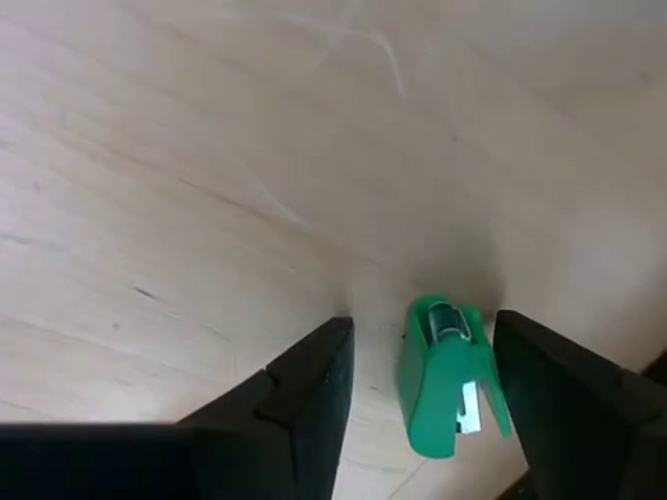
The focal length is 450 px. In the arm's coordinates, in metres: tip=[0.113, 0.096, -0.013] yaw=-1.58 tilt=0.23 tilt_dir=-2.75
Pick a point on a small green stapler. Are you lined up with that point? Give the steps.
Small green stapler: pixel (445, 378)
Spot straight below the gripper: (420, 329)
Error right in the picture ≈ 0.002 m
Error up in the picture ≈ 0.003 m
Picture right, in the arm's axes = (cos(yaw), sin(yaw)) = (cos(-1.58), sin(-1.58)) = (-0.009, -1.000)
Picture up, in the arm's axes = (-sin(yaw), cos(yaw)) = (1.000, -0.009)
Move = error right × picture right + error up × picture up = 0.002 × (-0.009, -1.000) + 0.003 × (1.000, -0.009) = (0.003, -0.002) m
Target = tip + move = (0.113, 0.096) + (0.003, -0.002) = (0.116, 0.094) m
Length of the move = √(0.003² + (-0.002)²) = 0.004 m
Lined up (within 0.02 m)? 0.004 < 0.02, so yes
